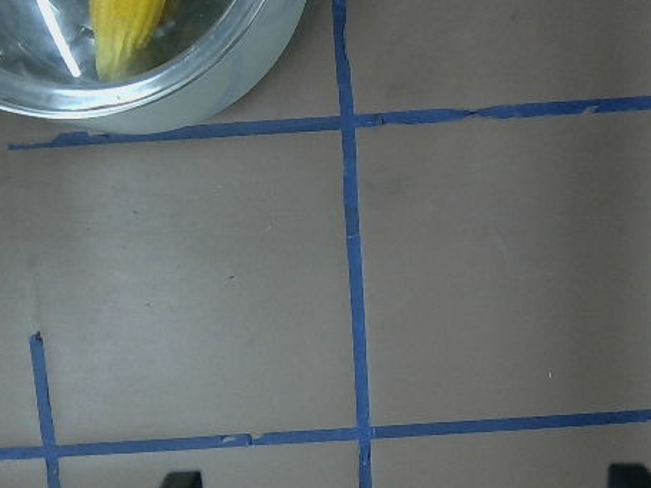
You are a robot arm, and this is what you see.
Operator: Could you estimate how far pixel <83, 362> is from the camera in millimeters?
Robot: The range from the camera to pixel <83, 362> is 515 mm.
Operator: Could you estimate how far pixel <53, 256> is from the camera in millimeters?
Robot: The range from the camera to pixel <53, 256> is 505 mm.
Operator: Could you estimate how far pixel <166, 52> is from the camera in millimeters?
Robot: The range from the camera to pixel <166, 52> is 395 mm.
Operator: Could you estimate how far pixel <92, 385> is from the camera in millimeters?
Robot: The range from the camera to pixel <92, 385> is 517 mm.
Operator: Could you estimate how far pixel <437, 148> is from the camera in millimeters?
Robot: The range from the camera to pixel <437, 148> is 484 mm.
